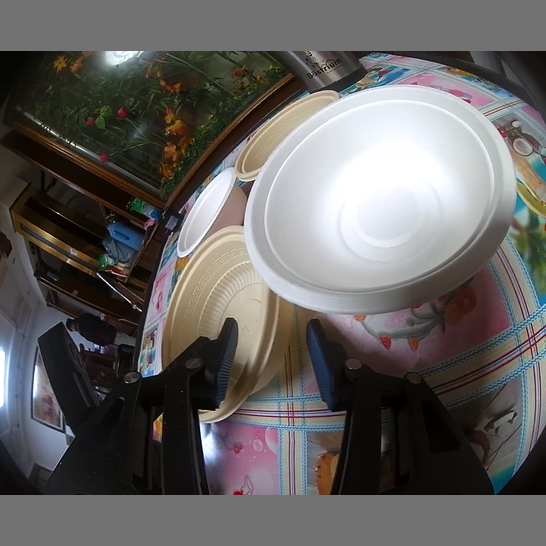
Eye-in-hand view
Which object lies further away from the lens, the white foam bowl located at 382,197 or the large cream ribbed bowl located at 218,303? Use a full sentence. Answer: Of the white foam bowl located at 382,197 and the large cream ribbed bowl located at 218,303, the one sitting further away is the large cream ribbed bowl.
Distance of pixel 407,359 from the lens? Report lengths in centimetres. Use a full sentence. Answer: Pixel 407,359 is at a depth of 8.1 cm.
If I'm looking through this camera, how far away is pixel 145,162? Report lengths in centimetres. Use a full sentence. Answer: The range from the camera to pixel 145,162 is 110.4 cm.
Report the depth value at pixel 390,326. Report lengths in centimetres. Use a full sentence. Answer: Seen from the camera, pixel 390,326 lies at a depth of 9.5 cm.
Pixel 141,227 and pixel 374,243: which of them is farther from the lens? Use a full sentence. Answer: Between pixel 141,227 and pixel 374,243, the more distant from the lens is pixel 141,227.
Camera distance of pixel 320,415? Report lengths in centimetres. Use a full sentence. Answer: Looking through the camera, pixel 320,415 is about 9.9 cm away.
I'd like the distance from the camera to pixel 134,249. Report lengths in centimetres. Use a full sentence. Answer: The camera is separated from pixel 134,249 by 157.0 cm.
